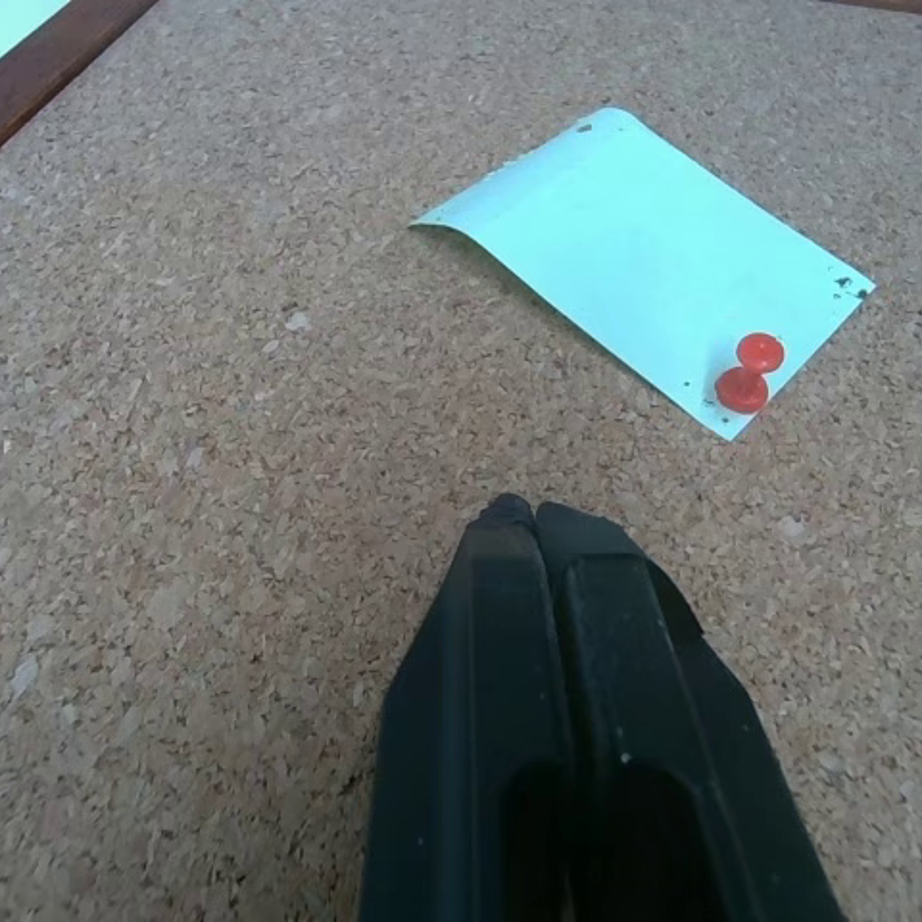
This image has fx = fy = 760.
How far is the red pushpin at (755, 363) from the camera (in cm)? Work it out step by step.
Physical size ≈ 1.3 cm
Edges: (732, 410), (770, 335)
Apparent size = sqrt((770 - 732)^2 + (410 - 335)^2) = 84 px
Depth = focal length * physical size / apparent size = 760 * 1.3 / 84 = 11.8 cm
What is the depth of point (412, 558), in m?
0.104
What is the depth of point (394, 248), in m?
0.140
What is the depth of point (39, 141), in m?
0.157
